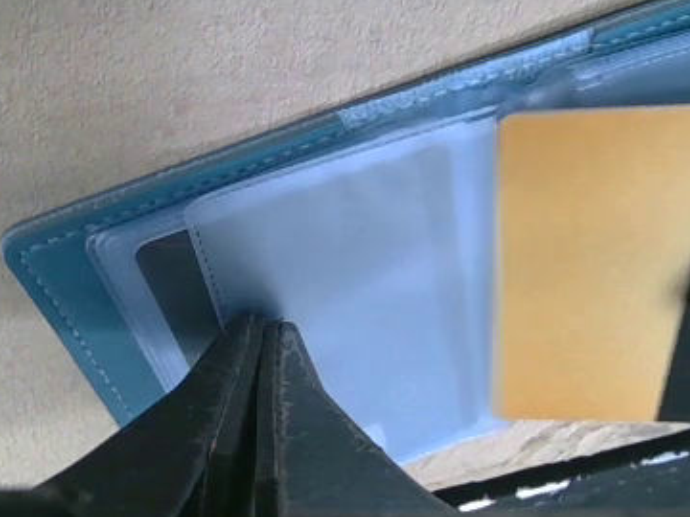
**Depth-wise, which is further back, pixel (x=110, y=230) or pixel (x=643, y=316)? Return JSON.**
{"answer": "pixel (x=643, y=316)"}

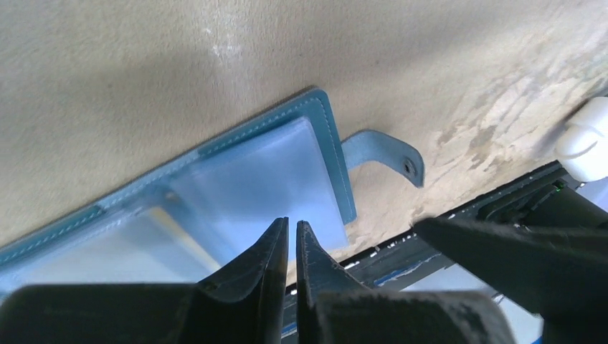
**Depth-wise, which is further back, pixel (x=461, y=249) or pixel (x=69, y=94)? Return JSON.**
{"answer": "pixel (x=461, y=249)"}

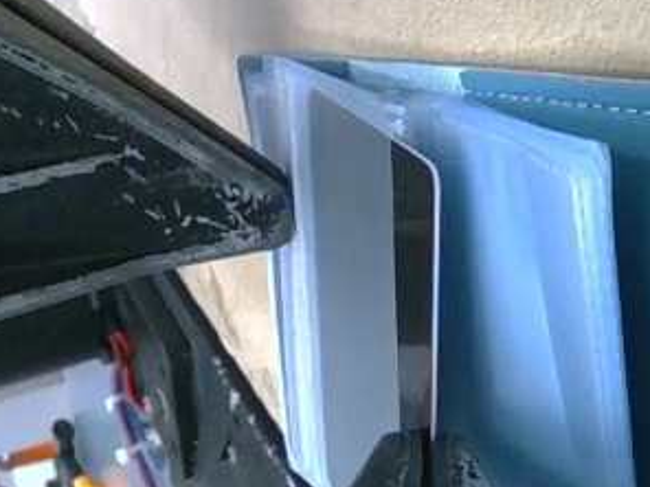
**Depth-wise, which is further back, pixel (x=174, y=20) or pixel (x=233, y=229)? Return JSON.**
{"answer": "pixel (x=174, y=20)"}

